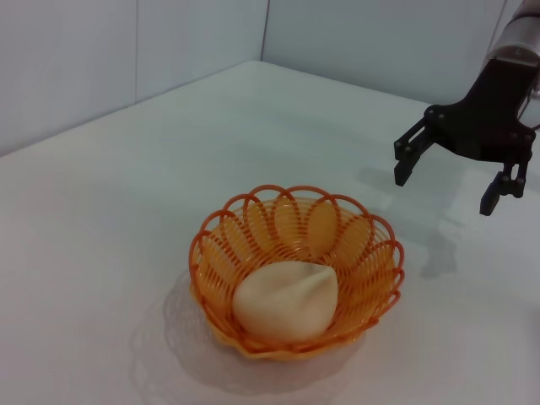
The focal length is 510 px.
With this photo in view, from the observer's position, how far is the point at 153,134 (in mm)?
595

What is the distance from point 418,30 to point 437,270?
53.7 centimetres

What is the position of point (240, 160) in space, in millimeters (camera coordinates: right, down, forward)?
(-26, -49, 571)

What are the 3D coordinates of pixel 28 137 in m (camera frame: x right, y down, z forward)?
(-0.239, -0.068, 0.526)

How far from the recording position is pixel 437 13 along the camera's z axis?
2.711 ft

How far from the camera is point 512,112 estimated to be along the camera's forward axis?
0.405 m

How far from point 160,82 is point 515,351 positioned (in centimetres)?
53.3

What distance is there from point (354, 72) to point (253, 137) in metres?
0.364

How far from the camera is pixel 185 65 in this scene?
2.435 ft

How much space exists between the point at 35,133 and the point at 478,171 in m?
0.518

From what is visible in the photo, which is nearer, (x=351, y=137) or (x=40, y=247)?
(x=40, y=247)

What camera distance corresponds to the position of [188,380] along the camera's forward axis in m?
0.309

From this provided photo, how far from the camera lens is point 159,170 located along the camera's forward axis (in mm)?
523

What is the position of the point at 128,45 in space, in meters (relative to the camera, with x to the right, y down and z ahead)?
(-0.161, -0.190, 0.616)

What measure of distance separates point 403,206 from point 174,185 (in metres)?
0.237

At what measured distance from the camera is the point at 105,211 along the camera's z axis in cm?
44.6

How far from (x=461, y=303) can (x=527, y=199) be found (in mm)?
255

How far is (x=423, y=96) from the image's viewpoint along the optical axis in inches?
34.87

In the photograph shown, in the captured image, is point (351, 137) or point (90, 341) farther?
point (351, 137)

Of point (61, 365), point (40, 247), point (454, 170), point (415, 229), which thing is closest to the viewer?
point (61, 365)

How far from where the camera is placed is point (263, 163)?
0.576 metres

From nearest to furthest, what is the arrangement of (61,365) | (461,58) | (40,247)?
(61,365) → (40,247) → (461,58)

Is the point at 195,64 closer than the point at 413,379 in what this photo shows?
No
